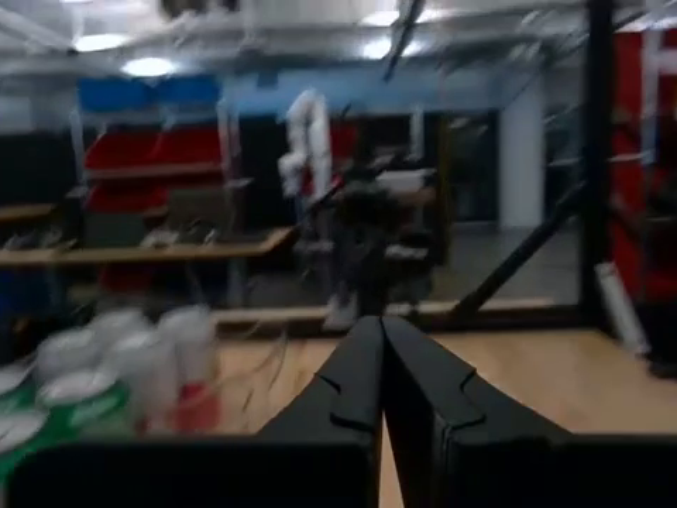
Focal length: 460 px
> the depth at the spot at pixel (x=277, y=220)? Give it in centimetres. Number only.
378.4
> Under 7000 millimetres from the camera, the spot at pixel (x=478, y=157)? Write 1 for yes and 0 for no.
1
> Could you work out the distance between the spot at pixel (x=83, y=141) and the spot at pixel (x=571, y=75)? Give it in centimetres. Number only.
483.2
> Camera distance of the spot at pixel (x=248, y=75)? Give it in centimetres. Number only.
461.2
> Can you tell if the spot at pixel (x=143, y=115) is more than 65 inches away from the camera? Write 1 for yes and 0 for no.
1
